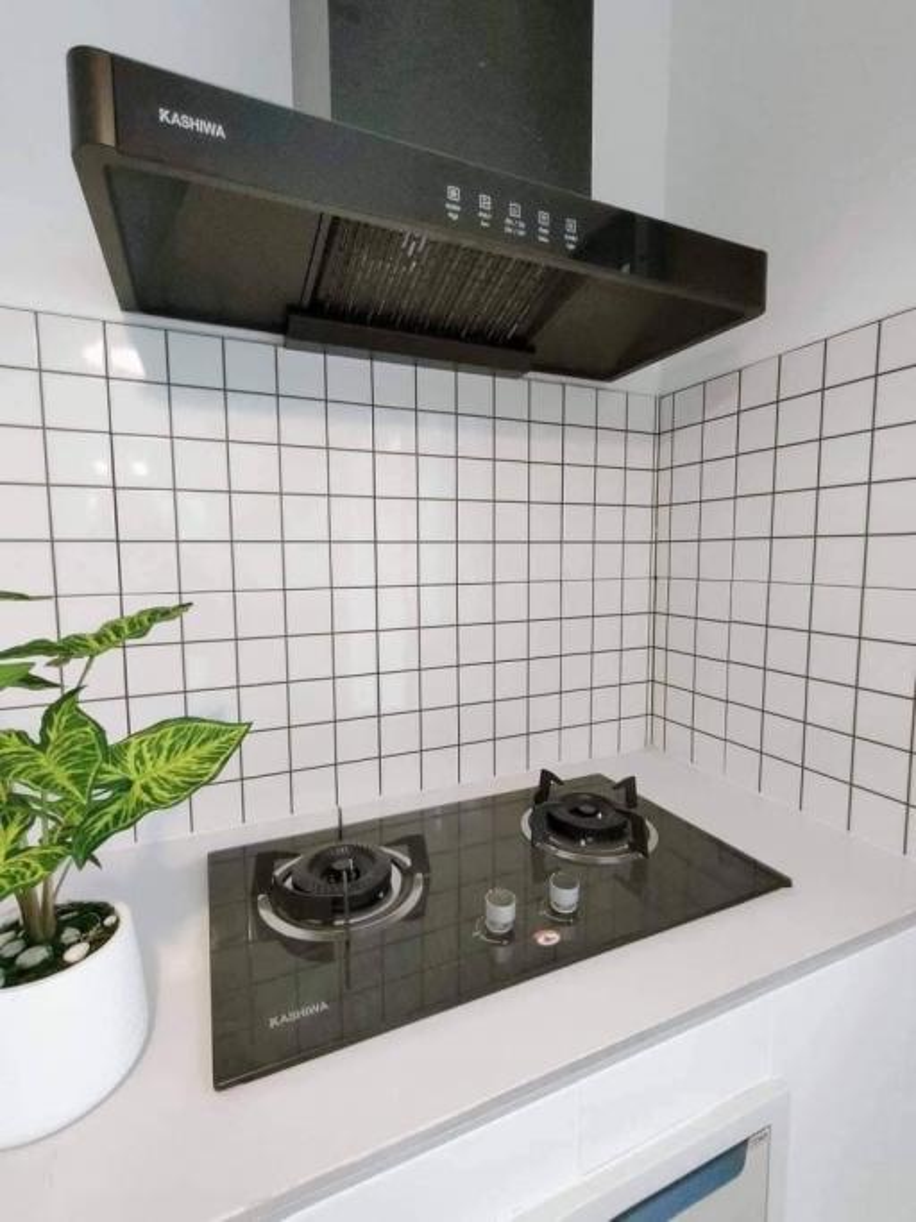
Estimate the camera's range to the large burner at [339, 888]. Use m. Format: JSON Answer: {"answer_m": 0.769}
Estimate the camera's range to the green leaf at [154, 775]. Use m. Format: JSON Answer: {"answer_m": 0.549}
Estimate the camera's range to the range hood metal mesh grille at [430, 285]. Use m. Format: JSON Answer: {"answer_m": 0.815}
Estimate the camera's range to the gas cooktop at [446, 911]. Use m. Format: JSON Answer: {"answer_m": 0.776}
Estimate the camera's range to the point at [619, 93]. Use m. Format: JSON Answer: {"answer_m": 1.128}
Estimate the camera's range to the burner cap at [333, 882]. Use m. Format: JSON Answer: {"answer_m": 0.786}
